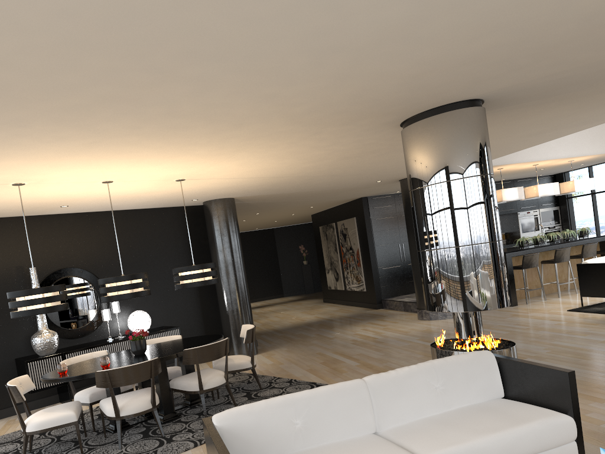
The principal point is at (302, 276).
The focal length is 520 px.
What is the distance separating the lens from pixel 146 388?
559 centimetres

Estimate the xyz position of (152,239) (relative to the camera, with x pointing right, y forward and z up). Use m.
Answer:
(-2.50, 8.66, 0.63)

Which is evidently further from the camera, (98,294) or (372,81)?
(98,294)

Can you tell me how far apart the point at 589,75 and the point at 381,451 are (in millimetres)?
3572

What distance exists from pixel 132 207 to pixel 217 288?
1928 millimetres

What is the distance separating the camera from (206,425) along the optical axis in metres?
2.98

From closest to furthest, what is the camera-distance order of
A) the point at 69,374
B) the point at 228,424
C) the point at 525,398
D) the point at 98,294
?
the point at 228,424 → the point at 525,398 → the point at 69,374 → the point at 98,294

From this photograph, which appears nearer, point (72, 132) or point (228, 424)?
point (228, 424)

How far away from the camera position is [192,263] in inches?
359

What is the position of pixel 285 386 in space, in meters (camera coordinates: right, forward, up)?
(-0.22, 6.50, -1.37)

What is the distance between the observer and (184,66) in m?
2.84

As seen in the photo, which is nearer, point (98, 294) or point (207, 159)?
point (207, 159)

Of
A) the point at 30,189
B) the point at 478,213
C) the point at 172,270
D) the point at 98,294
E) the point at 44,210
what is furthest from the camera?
the point at 98,294

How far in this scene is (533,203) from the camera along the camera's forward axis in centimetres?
1406

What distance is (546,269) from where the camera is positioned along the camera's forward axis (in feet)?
36.3

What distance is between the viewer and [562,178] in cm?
1412

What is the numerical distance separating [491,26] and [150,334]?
21.1 feet

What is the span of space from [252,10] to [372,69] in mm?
1243

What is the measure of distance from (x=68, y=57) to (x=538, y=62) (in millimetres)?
3107

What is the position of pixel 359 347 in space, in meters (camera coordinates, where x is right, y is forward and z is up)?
(0.91, 8.32, -1.13)

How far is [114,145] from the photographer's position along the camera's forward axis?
4.30 metres

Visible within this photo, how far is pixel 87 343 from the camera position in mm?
7759

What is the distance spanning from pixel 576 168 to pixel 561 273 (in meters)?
3.96
